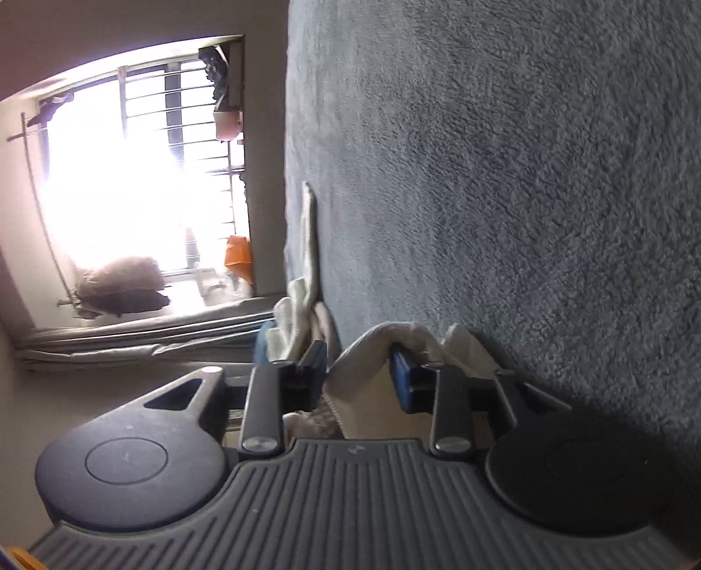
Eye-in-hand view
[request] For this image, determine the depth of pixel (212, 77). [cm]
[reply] 147.2 cm
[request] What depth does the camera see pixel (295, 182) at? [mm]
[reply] 658 mm
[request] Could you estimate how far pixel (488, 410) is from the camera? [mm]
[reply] 83 mm
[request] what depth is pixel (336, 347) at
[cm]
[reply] 44.0 cm
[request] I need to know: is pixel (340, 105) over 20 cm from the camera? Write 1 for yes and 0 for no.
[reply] 1
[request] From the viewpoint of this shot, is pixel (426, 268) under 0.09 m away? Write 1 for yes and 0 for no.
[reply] 0
